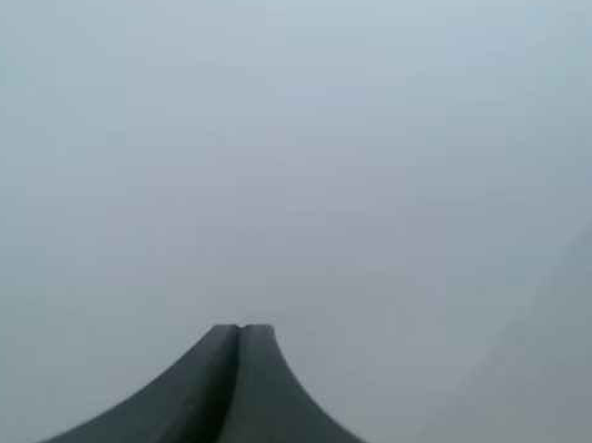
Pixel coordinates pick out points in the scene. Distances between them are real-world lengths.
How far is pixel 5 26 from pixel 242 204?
18.9 cm

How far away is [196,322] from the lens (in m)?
0.372

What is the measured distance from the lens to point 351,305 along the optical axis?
0.409m

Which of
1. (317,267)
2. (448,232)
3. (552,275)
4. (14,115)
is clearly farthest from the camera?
(552,275)

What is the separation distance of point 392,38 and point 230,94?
13.4 cm

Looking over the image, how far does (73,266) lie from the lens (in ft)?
1.105

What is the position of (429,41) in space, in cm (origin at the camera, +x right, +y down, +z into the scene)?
(10.5, -14.2, 38.2)

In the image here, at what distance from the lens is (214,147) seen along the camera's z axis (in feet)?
1.147

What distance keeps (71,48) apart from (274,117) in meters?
0.141

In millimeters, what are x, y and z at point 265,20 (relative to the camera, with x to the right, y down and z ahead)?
(-22, -142, 343)

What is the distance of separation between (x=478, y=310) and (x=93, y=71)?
37.7cm

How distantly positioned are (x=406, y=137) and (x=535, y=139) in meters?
0.129

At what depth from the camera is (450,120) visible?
401 mm

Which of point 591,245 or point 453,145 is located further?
point 591,245

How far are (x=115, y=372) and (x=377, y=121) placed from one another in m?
0.278

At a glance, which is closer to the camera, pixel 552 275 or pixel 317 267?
pixel 317 267

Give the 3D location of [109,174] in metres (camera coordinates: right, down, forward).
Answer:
(-0.128, -0.033, 0.332)

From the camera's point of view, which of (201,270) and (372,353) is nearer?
(201,270)

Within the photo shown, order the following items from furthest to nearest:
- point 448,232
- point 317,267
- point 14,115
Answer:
point 448,232 → point 317,267 → point 14,115

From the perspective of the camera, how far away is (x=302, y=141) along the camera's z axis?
1.206ft

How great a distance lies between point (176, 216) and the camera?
0.351 meters

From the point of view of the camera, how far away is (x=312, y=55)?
0.357 metres

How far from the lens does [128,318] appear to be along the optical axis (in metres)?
0.356
